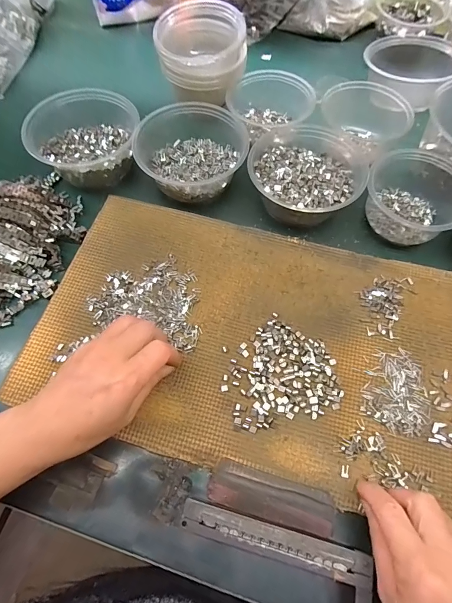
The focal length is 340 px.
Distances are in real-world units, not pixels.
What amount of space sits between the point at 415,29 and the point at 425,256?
1.276 ft

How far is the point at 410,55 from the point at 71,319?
0.649m

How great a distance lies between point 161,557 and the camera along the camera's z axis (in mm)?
279

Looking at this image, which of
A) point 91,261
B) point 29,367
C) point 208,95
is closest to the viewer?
point 29,367

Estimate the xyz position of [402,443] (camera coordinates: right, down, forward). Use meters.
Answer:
(0.160, 0.129, 0.308)

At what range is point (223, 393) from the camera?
1.068ft

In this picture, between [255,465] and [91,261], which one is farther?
[91,261]

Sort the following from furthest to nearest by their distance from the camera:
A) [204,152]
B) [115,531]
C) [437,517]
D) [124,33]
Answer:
1. [124,33]
2. [204,152]
3. [115,531]
4. [437,517]

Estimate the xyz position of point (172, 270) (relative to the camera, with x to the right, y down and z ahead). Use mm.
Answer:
(-60, -35, 383)

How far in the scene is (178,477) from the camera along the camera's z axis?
303 millimetres

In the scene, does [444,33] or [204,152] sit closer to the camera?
[204,152]

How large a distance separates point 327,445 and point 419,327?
0.532 ft

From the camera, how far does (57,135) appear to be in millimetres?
440

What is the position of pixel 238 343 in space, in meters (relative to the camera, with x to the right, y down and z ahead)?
(0.013, 0.043, 0.347)

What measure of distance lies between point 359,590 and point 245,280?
0.921ft

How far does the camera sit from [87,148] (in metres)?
0.456

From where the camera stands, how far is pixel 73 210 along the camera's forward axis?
419 millimetres

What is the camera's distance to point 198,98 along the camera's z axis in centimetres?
48.7

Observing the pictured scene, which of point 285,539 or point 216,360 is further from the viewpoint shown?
point 216,360

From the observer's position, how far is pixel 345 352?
34.6 cm

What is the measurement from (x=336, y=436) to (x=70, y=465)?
0.792 feet

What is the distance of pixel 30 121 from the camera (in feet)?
1.334

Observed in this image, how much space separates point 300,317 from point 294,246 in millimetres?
91
